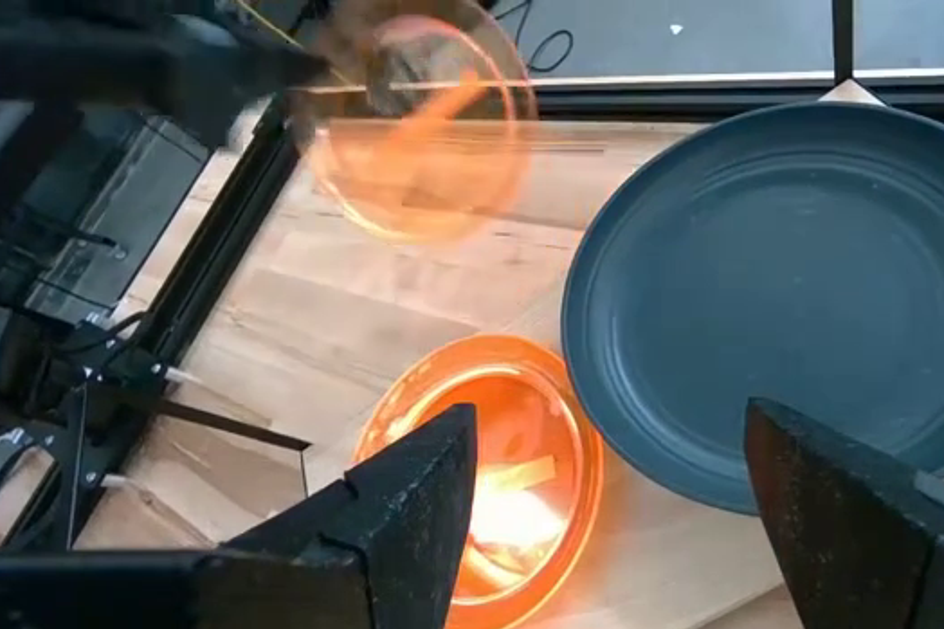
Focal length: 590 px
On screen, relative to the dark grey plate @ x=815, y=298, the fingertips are lower.
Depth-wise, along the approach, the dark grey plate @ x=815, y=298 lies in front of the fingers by 156 mm.
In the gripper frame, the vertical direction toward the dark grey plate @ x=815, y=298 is down.
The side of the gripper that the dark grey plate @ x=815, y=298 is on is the right.
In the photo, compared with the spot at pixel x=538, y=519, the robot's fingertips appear higher.
